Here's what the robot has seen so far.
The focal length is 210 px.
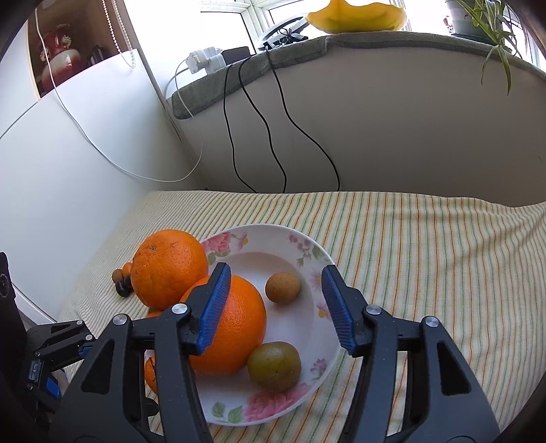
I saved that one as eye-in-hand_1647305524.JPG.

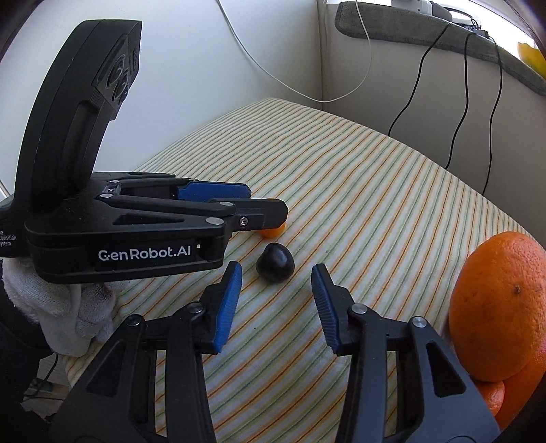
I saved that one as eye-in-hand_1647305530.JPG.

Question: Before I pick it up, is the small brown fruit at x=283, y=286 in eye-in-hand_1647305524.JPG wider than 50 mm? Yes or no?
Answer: No.

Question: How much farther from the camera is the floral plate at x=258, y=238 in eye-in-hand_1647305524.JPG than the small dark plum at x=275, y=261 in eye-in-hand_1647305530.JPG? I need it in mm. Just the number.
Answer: 70

